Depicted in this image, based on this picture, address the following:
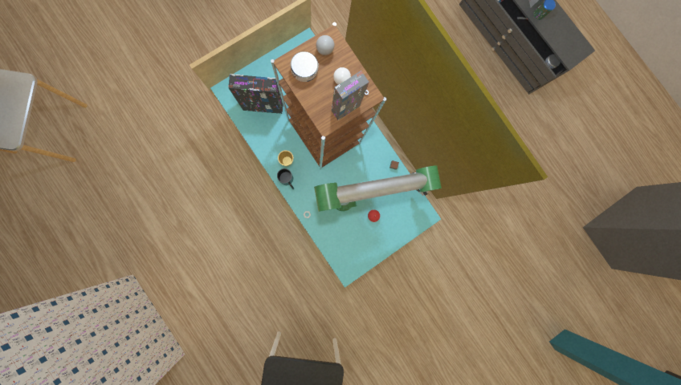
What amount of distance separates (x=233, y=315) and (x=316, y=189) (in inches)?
60.44

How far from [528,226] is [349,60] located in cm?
207.5

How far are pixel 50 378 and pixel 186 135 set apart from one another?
1543mm

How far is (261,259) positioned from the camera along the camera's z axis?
2392 mm

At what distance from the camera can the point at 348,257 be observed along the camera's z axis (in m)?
1.701

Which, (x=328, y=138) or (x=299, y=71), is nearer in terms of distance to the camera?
(x=299, y=71)

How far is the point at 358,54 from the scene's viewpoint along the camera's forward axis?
7.176 ft

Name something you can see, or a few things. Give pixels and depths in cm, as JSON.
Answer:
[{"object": "can", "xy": [304, 66], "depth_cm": 105.9}, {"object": "ball", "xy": [324, 45], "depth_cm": 104.9}, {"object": "box", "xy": [348, 95], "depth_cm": 89.9}]

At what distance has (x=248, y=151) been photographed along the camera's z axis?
2.445 meters

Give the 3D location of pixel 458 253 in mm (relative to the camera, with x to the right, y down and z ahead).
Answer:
(838, 432, 2491)

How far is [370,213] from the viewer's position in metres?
1.676

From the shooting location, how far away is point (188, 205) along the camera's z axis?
93.98 inches

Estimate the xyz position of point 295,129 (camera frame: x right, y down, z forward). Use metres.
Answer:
(-0.223, -0.310, 1.717)

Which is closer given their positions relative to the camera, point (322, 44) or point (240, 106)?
point (322, 44)

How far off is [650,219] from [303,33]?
232.5 cm

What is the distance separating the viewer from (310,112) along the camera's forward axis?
42.69 inches

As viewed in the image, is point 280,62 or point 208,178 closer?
point 280,62

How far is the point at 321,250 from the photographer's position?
5.558 ft
